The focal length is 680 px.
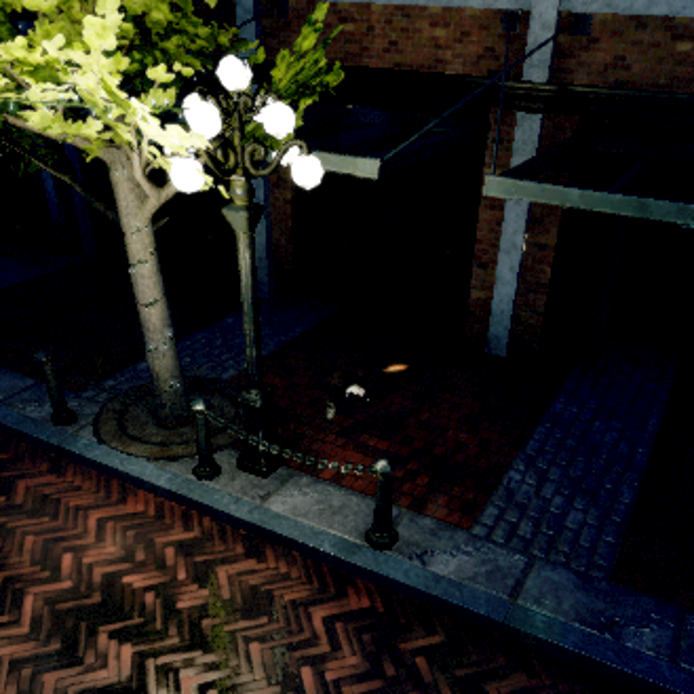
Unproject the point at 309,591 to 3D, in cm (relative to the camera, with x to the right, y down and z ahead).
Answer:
(-31, 209, 550)

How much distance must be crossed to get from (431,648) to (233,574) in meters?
1.83

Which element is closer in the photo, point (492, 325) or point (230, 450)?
point (230, 450)

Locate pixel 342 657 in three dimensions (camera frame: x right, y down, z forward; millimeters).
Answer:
(-28, 2381, 4883)

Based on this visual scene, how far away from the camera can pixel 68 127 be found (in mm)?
5291

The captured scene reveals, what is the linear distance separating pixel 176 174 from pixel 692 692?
206 inches

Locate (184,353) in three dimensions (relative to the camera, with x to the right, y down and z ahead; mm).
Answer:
(-2168, 156, 9295)

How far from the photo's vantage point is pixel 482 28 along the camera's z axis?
8303 millimetres

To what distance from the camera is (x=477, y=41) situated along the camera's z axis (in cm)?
837

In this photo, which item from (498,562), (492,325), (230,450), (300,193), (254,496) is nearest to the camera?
(498,562)

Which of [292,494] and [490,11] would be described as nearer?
[292,494]

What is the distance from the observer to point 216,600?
5.41m

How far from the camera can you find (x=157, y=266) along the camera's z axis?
23.1 ft

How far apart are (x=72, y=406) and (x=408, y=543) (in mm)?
4416

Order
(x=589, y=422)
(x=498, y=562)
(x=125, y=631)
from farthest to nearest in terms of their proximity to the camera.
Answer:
(x=589, y=422), (x=498, y=562), (x=125, y=631)

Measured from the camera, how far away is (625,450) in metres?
7.25

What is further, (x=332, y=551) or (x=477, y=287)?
(x=477, y=287)

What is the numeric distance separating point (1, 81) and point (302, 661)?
4410 millimetres

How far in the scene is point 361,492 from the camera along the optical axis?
21.5 feet

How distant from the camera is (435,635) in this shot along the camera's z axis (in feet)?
16.6

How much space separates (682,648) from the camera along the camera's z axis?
4.77 metres

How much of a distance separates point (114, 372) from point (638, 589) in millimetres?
6635

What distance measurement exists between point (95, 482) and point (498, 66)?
6519 mm
